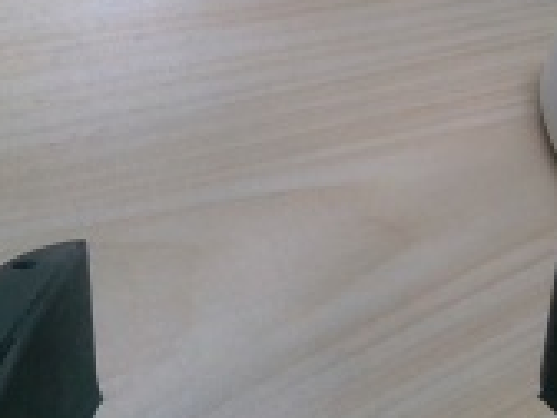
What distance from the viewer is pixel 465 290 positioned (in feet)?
0.568

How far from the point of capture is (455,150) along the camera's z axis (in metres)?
0.200

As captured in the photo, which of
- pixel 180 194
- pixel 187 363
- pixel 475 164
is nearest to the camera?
pixel 187 363

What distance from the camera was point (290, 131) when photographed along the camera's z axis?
0.623 ft

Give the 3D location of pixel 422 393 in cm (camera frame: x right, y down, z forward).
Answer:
(3.1, 4.0, 15.4)

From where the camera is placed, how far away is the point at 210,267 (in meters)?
0.160

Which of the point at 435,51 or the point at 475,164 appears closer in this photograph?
the point at 475,164

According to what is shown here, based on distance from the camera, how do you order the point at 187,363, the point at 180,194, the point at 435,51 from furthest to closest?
1. the point at 435,51
2. the point at 180,194
3. the point at 187,363

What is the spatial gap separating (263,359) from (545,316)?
0.071 metres

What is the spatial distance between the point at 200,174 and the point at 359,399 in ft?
0.213

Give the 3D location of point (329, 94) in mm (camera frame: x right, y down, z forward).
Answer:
(14, -31, 201)

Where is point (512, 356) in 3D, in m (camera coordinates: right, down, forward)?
(0.053, 0.034, 0.165)

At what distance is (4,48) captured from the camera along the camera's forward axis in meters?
0.184

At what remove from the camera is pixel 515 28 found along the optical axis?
9.47 inches

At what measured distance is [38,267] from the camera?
88 mm

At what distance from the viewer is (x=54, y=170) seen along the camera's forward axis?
0.541 ft

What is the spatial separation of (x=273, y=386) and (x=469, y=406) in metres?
0.043

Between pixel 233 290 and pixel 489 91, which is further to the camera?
pixel 489 91

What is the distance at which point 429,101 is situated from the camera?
209 millimetres

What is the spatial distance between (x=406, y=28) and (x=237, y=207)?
0.093m

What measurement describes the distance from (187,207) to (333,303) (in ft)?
0.133

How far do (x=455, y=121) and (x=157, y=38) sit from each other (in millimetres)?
87

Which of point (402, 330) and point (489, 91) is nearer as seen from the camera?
point (402, 330)
